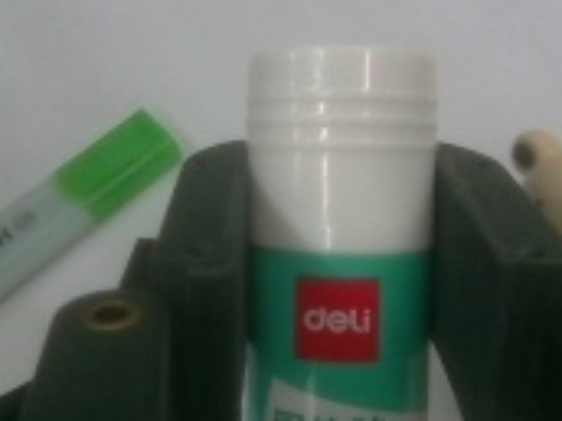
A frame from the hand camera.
Give me the range from the camera to the spot at 449,233. No need to be exact.
=> 81 mm
What is the distance between the green-and-white glue stick at 338,331 and the spot at 11,161, measured point to point? No need to be exact.
=> 223 mm
Tell me how far it is between the spot at 73,102 and the spot at 210,161. No need to be exact.
=> 206 mm
Order the spot at 158,135 and the green-and-white glue stick at 338,331 by distance to the camera: which is closest?
=> the green-and-white glue stick at 338,331
Need depth of the spot at 93,119 from the camera. No need to be exact.
=> 273 mm
Estimate the distance from the camera to the spot at 73,102. No need to be exact.
=> 278 mm
Compute the depth of the spot at 361,246 in camera coordinates. No need to be exact.
=> 74 mm
